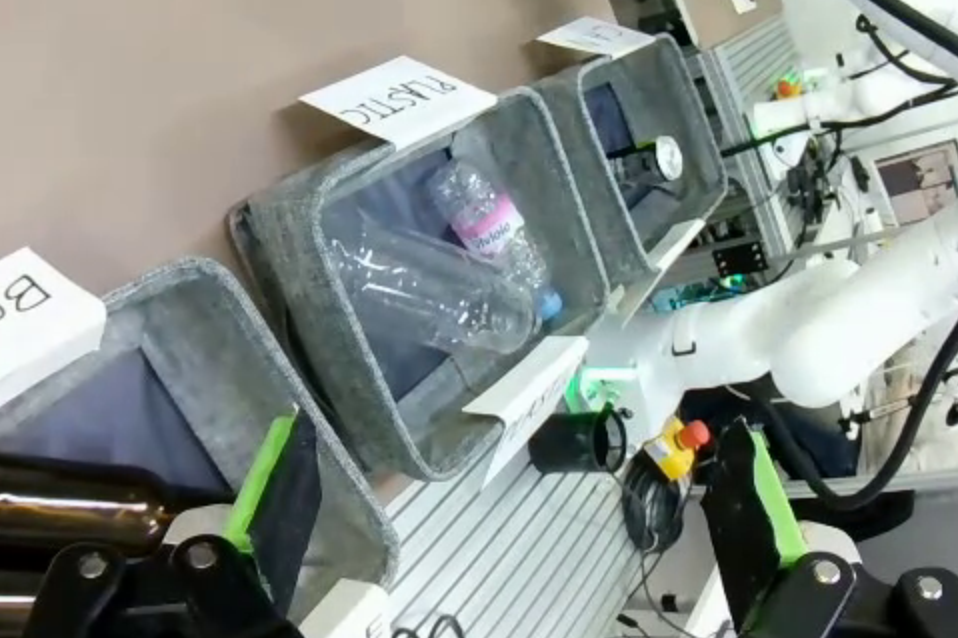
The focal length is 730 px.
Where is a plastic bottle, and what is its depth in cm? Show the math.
Position in the image: (483, 213)
Endpoints: (445, 169), (559, 311)
Size in pixels = sqrt((559 - 445)^2 + (311 - 169)^2) = 182 px
Physical size: about 16.9 cm
Distance from the camera = focal length * physical size / size in pixels = 730 * 16.9 / 182 = 67.8 cm
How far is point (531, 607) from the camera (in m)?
0.85
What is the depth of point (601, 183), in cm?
69.1
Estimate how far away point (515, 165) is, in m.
0.66
